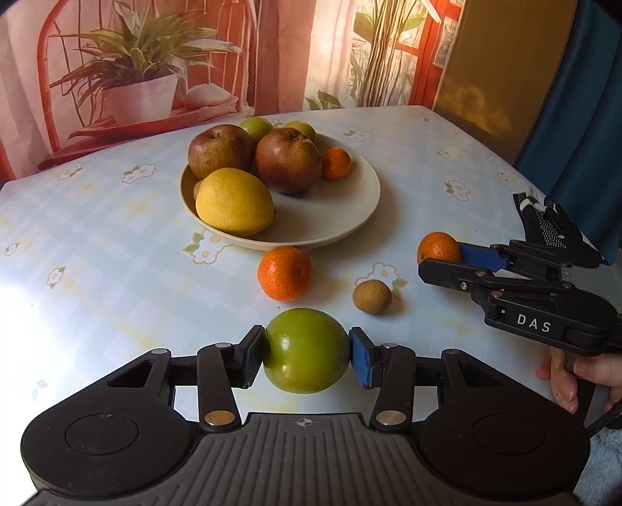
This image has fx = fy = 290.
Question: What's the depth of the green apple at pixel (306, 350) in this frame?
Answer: From the lens, the green apple at pixel (306, 350) is about 130mm away.

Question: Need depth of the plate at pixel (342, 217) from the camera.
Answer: From the lens, the plate at pixel (342, 217) is about 265mm away.

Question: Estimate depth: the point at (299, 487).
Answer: In camera coordinates, the point at (299, 487) has a depth of 40mm.

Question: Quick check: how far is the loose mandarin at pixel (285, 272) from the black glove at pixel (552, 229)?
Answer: The distance separating the loose mandarin at pixel (285, 272) and the black glove at pixel (552, 229) is roughly 352mm.

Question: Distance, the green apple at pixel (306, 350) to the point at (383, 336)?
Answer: Between the green apple at pixel (306, 350) and the point at (383, 336), the distance is 92mm.

